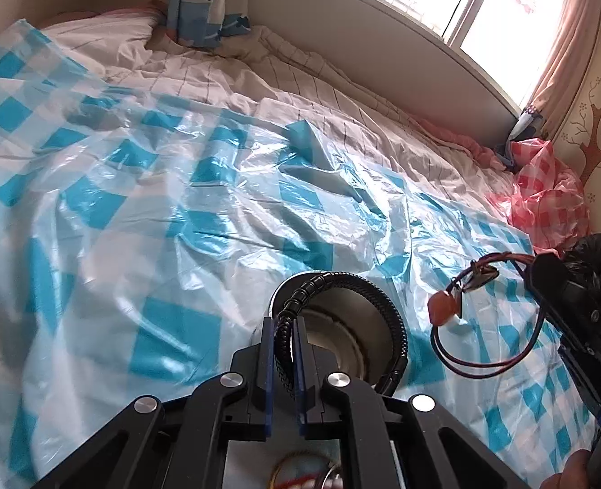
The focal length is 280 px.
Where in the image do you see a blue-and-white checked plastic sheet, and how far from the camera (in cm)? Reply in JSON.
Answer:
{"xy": [145, 187], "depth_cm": 24.6}

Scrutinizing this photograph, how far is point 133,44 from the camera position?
42.9 centimetres

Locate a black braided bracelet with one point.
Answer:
[393, 314]

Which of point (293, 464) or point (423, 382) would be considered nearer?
point (293, 464)

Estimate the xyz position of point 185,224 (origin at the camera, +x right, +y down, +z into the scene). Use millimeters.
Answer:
(-100, -18, 227)

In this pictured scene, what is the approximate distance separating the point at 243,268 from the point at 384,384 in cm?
14.7

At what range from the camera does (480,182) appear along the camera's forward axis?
865 millimetres

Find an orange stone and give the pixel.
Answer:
[442, 307]

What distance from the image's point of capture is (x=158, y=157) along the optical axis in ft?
0.982

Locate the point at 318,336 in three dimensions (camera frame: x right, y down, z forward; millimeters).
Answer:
(14, 65, 189)

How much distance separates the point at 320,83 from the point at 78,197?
75.6 centimetres

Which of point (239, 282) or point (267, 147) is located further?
point (267, 147)

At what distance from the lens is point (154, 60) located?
1.592 feet

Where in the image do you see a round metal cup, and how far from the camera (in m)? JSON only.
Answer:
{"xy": [338, 323], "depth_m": 0.193}

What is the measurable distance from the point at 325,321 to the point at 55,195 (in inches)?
9.48

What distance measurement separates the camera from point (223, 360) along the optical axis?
168 mm

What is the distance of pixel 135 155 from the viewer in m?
0.280

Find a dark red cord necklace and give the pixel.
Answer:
(487, 369)

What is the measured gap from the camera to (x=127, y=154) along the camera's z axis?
27.6cm

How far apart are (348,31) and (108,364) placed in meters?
1.092

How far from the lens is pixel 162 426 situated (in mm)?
58

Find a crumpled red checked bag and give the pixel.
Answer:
(546,197)

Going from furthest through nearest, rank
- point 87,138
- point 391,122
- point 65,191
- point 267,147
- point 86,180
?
point 391,122
point 267,147
point 87,138
point 86,180
point 65,191
